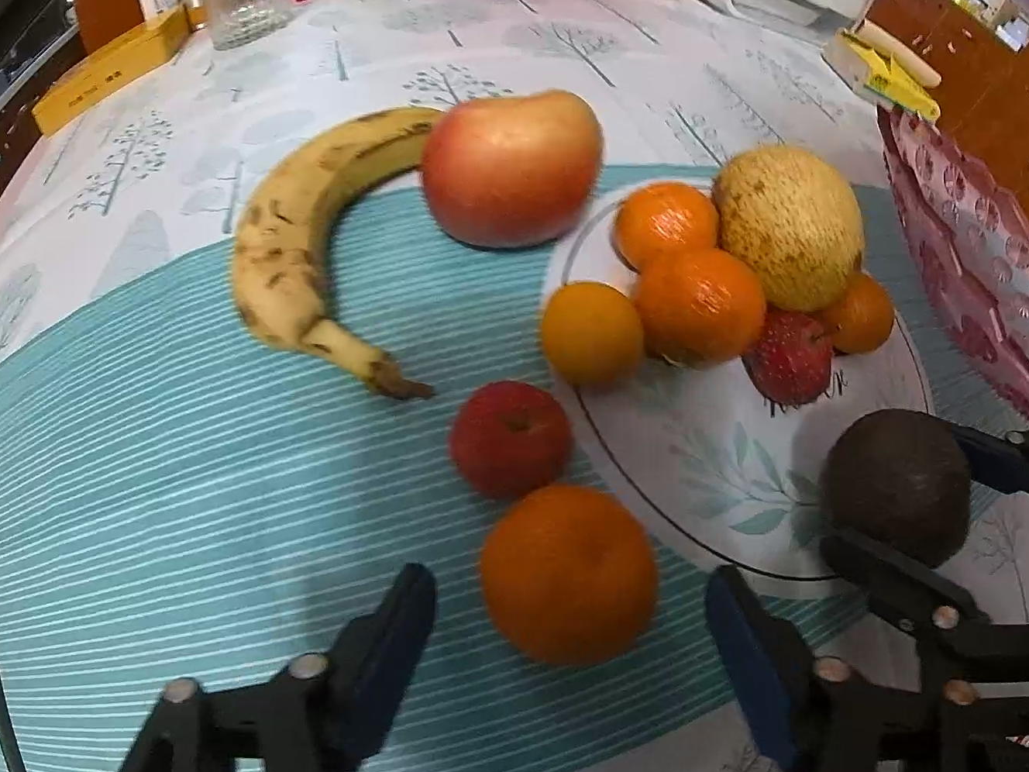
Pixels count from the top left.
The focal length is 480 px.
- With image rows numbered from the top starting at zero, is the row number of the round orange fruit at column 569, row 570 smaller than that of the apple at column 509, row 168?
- No
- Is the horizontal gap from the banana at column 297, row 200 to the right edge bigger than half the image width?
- Yes
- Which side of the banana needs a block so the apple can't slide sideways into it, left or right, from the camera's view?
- Right
